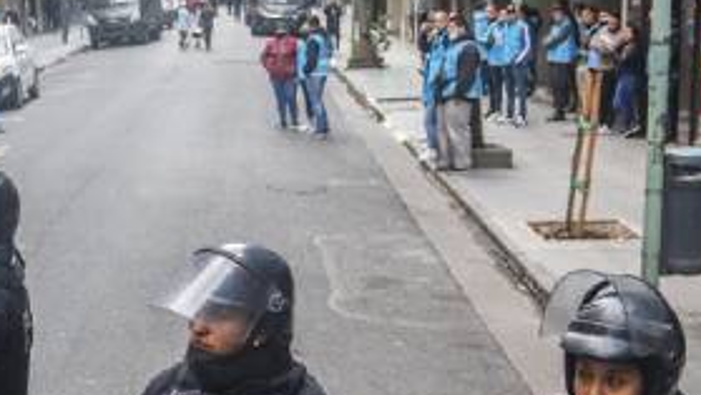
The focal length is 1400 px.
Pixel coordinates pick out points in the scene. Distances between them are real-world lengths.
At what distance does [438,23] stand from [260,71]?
53.3 feet

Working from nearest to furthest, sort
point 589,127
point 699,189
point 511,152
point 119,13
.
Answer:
1. point 699,189
2. point 589,127
3. point 511,152
4. point 119,13

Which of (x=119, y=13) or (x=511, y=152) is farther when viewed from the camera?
(x=119, y=13)

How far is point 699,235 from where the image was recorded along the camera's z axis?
9259mm

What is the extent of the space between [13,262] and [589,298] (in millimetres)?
1856

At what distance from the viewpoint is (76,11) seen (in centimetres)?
7539

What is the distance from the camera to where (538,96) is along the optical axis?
2634cm

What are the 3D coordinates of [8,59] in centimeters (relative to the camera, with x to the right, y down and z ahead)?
(-636, -258, 2565)

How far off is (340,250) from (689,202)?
3798mm

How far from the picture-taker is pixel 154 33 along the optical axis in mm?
52653

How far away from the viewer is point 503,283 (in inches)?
442

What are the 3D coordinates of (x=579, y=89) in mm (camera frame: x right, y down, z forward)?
(3333, -1595, 21247)

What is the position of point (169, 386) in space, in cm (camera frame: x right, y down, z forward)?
(-45, 48, 351)

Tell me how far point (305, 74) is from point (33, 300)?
36.3 feet

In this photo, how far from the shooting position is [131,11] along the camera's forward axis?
4939 cm

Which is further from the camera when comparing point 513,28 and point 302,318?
point 513,28

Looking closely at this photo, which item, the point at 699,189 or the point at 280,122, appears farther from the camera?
the point at 280,122

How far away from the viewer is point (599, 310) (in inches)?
129

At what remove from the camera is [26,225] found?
12996 millimetres

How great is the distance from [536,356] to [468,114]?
312 inches

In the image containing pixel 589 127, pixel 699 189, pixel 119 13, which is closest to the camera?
pixel 699 189

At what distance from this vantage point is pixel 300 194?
50.1 ft

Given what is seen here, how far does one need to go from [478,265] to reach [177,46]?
37.9 meters
